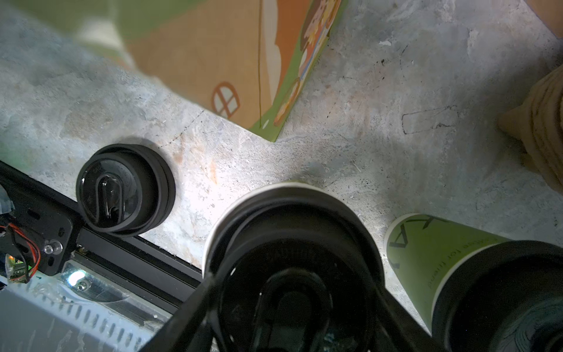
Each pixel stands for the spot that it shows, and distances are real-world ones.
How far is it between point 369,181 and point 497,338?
0.439 ft

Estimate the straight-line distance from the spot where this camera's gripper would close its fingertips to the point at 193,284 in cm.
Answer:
17.9

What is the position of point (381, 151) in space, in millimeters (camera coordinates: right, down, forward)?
(97, -21, 204)

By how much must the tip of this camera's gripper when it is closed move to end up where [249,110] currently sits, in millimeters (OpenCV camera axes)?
(-19, -80, 4)

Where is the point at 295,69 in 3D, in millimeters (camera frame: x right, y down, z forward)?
(6, -65, 132)

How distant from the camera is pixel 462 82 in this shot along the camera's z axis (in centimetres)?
19.4

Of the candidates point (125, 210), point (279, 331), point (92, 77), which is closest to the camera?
point (279, 331)

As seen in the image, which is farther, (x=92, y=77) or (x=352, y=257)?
(x=92, y=77)

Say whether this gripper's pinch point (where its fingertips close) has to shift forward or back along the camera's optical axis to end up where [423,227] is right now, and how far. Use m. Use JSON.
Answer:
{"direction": "forward", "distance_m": 0.069}

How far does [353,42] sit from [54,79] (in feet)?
1.045

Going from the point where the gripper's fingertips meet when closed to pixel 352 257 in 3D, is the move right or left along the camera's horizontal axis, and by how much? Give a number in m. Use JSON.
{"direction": "right", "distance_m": 0.025}

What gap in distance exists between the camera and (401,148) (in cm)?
20.2

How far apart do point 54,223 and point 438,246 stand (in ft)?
1.194

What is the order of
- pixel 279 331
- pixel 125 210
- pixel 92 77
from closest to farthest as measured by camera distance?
pixel 279 331
pixel 125 210
pixel 92 77

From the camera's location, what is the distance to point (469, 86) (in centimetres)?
19.4

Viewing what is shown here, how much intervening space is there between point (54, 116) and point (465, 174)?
44.1 centimetres

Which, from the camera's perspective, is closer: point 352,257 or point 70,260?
point 352,257

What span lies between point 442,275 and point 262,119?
0.449 ft

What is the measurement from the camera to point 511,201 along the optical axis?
0.201m

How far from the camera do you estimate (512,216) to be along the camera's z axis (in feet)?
0.664

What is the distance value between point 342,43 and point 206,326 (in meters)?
0.229

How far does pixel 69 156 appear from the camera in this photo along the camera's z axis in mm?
219

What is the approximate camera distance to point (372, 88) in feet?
0.653

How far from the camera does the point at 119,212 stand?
0.619 ft

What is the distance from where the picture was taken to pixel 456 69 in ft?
0.636

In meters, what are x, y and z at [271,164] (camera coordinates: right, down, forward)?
(-0.015, -0.009, 0.210)

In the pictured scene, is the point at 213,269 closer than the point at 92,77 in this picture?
Yes
